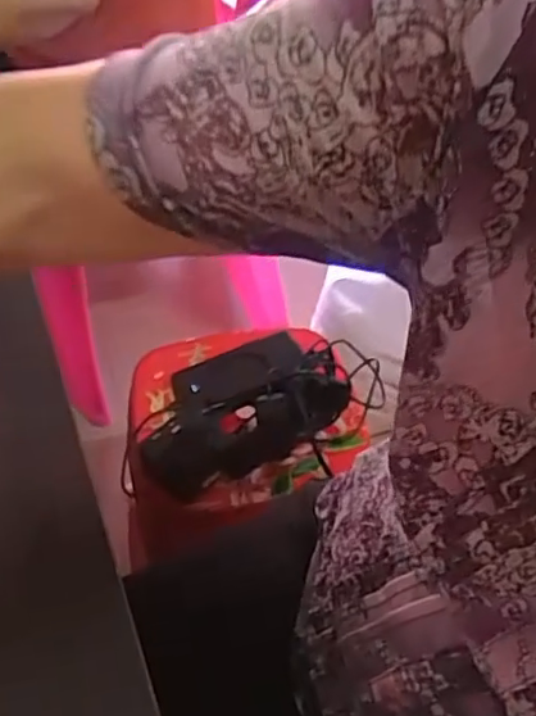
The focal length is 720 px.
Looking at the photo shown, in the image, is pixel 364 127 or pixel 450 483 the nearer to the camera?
pixel 364 127

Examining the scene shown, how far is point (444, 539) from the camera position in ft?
0.99

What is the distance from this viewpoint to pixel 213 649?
0.52 metres

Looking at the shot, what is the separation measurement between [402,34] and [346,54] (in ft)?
0.06

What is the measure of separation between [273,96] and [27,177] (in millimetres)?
100

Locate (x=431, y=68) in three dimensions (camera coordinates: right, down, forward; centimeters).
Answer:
(4.5, -7.9, 22.1)

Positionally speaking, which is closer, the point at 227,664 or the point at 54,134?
the point at 54,134

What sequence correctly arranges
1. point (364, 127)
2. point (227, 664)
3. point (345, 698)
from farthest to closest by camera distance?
point (227, 664)
point (345, 698)
point (364, 127)

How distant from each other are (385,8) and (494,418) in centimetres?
14.2

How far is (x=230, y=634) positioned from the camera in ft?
1.71

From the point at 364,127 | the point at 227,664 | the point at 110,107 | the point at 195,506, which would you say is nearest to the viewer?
the point at 364,127

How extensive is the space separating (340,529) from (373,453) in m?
0.06

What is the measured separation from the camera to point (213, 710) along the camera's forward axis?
504 mm

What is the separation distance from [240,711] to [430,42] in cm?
45.9

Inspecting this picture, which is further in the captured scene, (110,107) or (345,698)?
(345,698)

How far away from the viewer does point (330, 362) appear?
2.649ft

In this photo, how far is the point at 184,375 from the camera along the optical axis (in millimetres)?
830

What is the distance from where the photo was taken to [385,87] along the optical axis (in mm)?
227

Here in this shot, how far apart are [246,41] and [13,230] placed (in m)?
0.11

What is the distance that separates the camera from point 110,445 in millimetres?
1277

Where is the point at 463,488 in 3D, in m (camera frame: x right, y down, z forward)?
(0.078, 0.054, 0.290)

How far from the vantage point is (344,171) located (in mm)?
246

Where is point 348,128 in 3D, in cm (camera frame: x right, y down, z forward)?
(2.4, -6.8, 23.6)
